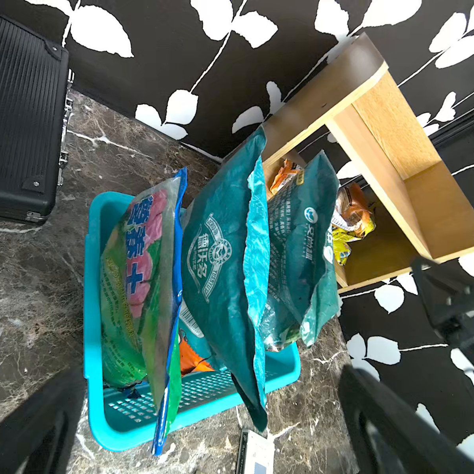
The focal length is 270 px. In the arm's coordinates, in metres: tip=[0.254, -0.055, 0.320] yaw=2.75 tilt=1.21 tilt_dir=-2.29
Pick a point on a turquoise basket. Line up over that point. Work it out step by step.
Turquoise basket: at (121, 418)
Where the gripper would land: (34, 416)
Error right in the picture ≈ 0.065 m
Error up in the picture ≈ -0.002 m
Picture right, in the arm's axes = (cos(yaw), sin(yaw)) = (cos(2.75), sin(2.75)) = (-0.924, 0.382)
Picture up, in the arm's axes = (-sin(yaw), cos(yaw)) = (-0.382, -0.924)
Move = error right × picture right + error up × picture up = 0.065 × (-0.924, 0.382) + (-0.002) × (-0.382, -0.924) = (-0.059, 0.027) m
New position = tip + move = (0.254, -0.055) + (-0.059, 0.027) = (0.195, -0.028) m
Distance to move = √((-0.059)² + 0.027²) = 0.065 m
Already lined up (within 0.02 m)? 0.065 ≥ 0.02, so no
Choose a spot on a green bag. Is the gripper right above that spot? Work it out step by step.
Green bag: at (226, 242)
Where the gripper would land: (34, 416)
Error right in the picture ≈ 0.039 m
Error up in the picture ≈ 0.087 m
Picture right, in the arm's axes = (cos(yaw), sin(yaw)) = (cos(2.75), sin(2.75)) = (-0.924, 0.382)
Picture up, in the arm's axes = (-sin(yaw), cos(yaw)) = (-0.382, -0.924)
Move = error right × picture right + error up × picture up = 0.039 × (-0.924, 0.382) + 0.087 × (-0.382, -0.924) = (-0.069, -0.065) m
New position = tip + move = (0.254, -0.055) + (-0.069, -0.065) = (0.185, -0.120) m
Distance to move = √((-0.069)² + (-0.065)²) = 0.095 m
Lined up (within 0.02 m)? 0.095 ≥ 0.02, so no
